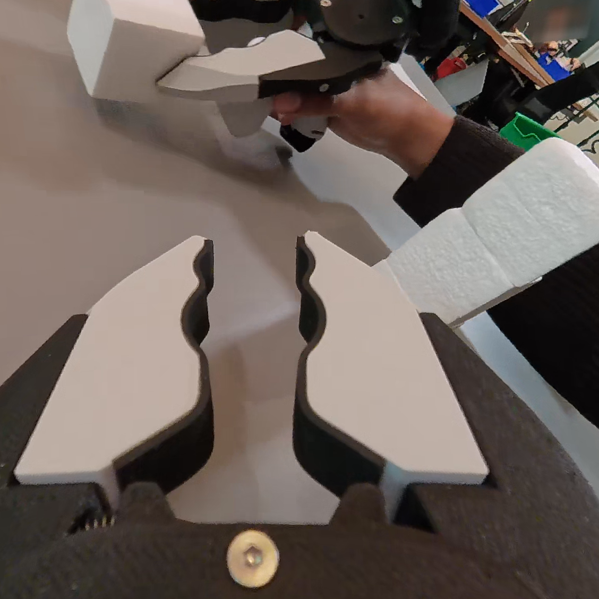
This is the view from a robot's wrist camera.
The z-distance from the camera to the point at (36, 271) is one hundred sixty-six millimetres.
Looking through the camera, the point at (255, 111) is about two hundred fifty-four millimetres away.
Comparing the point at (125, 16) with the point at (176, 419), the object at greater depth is the point at (125, 16).
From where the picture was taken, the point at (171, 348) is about eighty-three millimetres away.
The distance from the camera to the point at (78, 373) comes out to seventy-six millimetres.
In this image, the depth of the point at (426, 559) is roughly fifty-four millimetres.
